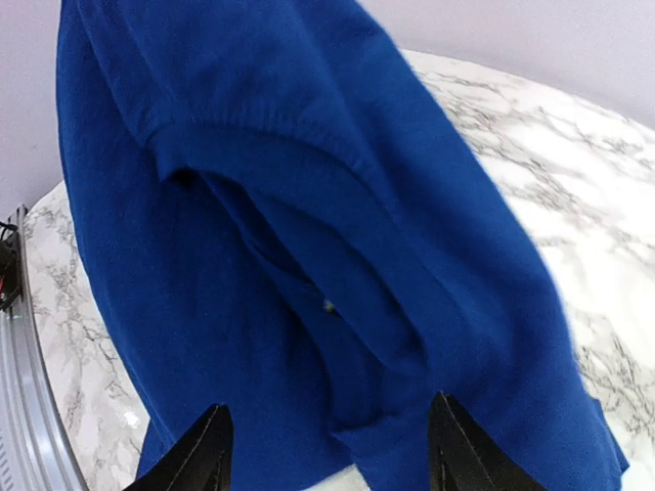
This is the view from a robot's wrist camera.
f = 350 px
**Question:** Give me the range from the camera to point x=111, y=417. No need to be exact. Use a full sentence.
**Answer:** From the viewpoint of this photo, point x=111, y=417 is 242 mm away.

**Question:** is the camera less than 330 mm away from point x=429, y=27
**Answer:** no

**Question:** Say the depth of point x=499, y=175. No need to be exact. Use a full sentence.
**Answer:** In this image, the depth of point x=499, y=175 is roughly 313 mm.

**Question:** distance camera point x=612, y=201
No need to be exact. Use a full sentence.
**Answer:** The estimated depth of point x=612, y=201 from the camera is 260 mm.

**Question:** which is deeper point x=53, y=229 or point x=115, y=381
Use a full sentence.
**Answer:** Of point x=53, y=229 and point x=115, y=381, the one with the larger depth is point x=53, y=229.

**Question:** Work out how far point x=426, y=58 is from the camera's viewpoint. No need to be exact. Use a full sentence.
**Answer:** Point x=426, y=58 sits 502 mm from the camera.

**Question:** what is distance between point x=429, y=27 and point x=115, y=381
No need to be exact. Use a full sentence.
**Answer:** The straight-line distance between point x=429, y=27 and point x=115, y=381 is 656 mm.

